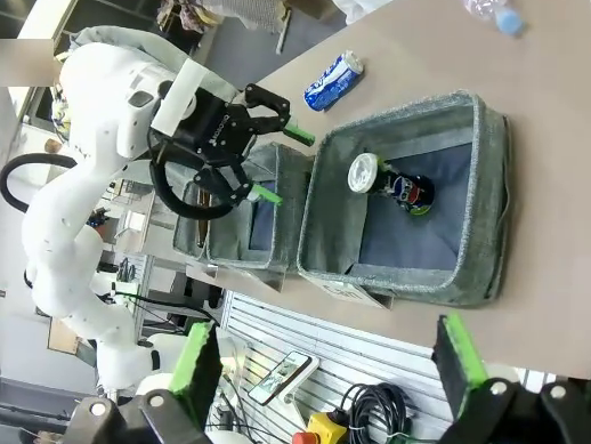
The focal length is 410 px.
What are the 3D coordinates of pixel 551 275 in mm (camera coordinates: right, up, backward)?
(256, -56, -355)

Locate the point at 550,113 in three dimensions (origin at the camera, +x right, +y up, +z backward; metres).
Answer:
(0.286, 0.121, -0.389)

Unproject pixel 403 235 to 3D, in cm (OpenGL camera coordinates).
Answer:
(14.5, -1.9, -54.1)

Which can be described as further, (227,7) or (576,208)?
(227,7)

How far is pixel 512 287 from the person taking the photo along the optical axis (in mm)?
392

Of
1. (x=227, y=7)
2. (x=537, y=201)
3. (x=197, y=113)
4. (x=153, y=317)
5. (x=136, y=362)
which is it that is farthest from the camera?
(x=153, y=317)

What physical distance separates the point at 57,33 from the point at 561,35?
6610 millimetres

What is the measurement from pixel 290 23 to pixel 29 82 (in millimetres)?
2798

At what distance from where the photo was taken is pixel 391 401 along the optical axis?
64.0 cm

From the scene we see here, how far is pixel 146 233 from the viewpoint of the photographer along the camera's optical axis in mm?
2472

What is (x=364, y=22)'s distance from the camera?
758mm

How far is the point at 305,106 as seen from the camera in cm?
88.1

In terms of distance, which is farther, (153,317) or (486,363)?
(153,317)

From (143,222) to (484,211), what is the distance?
237.0 centimetres

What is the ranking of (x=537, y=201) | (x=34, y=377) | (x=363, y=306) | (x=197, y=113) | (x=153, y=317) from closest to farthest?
1. (x=537, y=201)
2. (x=197, y=113)
3. (x=363, y=306)
4. (x=153, y=317)
5. (x=34, y=377)

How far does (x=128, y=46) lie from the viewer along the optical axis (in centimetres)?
126.5

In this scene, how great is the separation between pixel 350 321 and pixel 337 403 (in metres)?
0.28

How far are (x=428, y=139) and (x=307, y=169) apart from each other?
9.59 inches

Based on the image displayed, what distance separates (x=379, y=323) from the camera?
0.55 m

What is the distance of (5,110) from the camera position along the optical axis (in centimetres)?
431.2

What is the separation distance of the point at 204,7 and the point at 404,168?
2.38 meters

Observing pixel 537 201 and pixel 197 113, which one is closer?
pixel 537 201

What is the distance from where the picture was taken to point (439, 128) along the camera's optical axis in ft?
1.66
